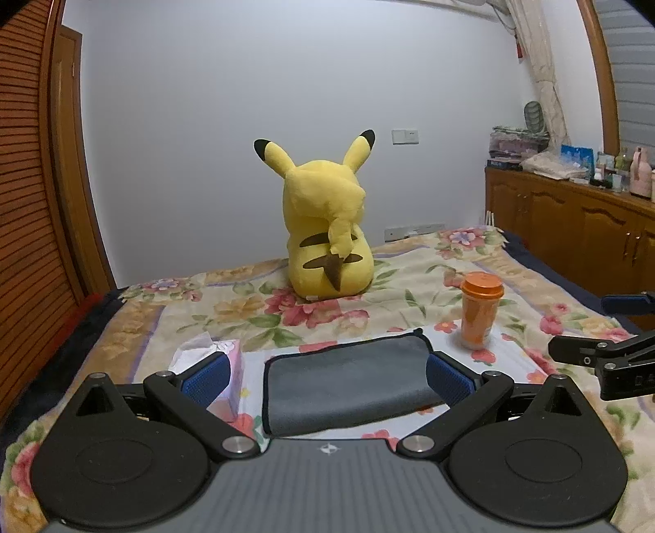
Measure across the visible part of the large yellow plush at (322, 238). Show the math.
Physical size: about 35.9 cm
Edge pixels: (316, 160), (327, 298)
Apparent size = sqrt((327 - 316)^2 + (298 - 160)^2) = 138 px
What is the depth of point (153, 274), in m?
1.697
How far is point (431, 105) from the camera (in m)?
1.562
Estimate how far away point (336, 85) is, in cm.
145.3
